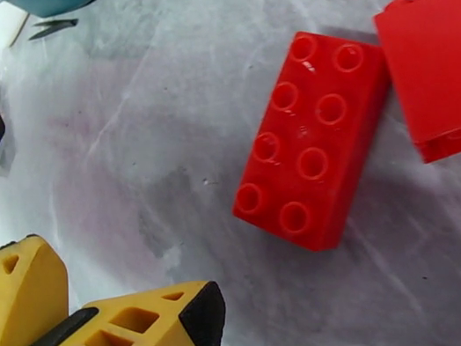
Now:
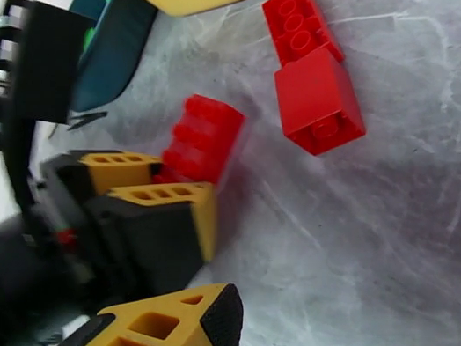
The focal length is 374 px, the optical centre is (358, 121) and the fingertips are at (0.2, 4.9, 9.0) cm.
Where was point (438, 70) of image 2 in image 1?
out of view
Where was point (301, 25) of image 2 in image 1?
out of view
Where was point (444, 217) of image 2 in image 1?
out of view
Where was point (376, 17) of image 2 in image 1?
out of view
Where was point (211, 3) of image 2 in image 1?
out of view
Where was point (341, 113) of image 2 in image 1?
out of view
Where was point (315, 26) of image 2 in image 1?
out of view
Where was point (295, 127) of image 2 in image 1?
[437, 129]
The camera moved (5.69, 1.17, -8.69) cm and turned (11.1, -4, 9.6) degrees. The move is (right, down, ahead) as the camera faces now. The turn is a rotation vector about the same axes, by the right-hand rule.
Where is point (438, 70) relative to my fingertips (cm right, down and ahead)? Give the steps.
In image 1: out of view, so can't triangulate
Depth by eye ≈ 19.1 cm
Right of the camera = (x - centre x) · depth / focal length = (438 - 358) · 19.1 / 374 = 4.1 cm
Down from the camera = (y - centre y) · depth / focal length = (70 - 121) · 19.1 / 374 = -2.6 cm
Offset = (right, down, depth) - fingertips = (4.1, -2.6, 19.1) - (0.2, 4.9, 9.0) = (3.9, -7.5, 10.1) cm
Is that point where the fingertips would close? no
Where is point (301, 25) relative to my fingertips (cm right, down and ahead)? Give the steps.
In image 1: out of view, so can't triangulate
Depth by eye ≈ 21.1 cm
Right of the camera ≈ -3.4 cm
Down from the camera ≈ -5.6 cm
Offset = (right, down, depth) - fingertips = (-3.4, -5.6, 21.1) - (0.2, 4.9, 9.0) = (-3.6, -10.5, 12.1) cm
Is that point where the fingertips would close? no
